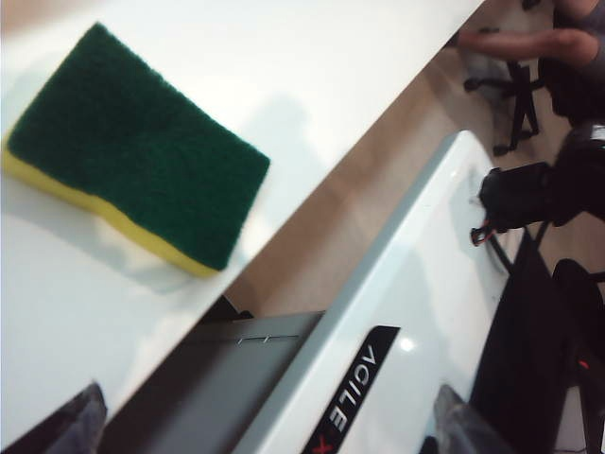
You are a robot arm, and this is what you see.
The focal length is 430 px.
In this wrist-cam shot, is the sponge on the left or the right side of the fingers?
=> left
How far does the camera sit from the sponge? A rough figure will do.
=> 0.18 meters
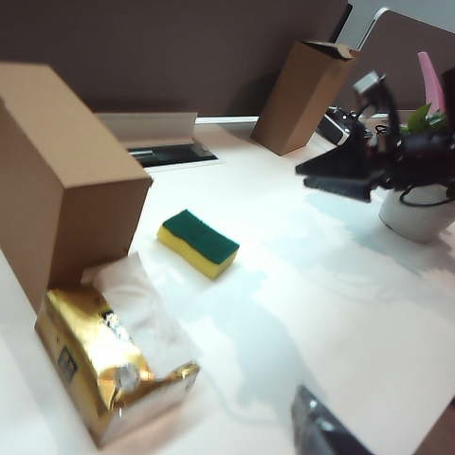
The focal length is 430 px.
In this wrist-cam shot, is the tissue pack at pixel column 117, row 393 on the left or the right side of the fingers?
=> left
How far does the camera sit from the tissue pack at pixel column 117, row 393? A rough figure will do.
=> 0.35 meters
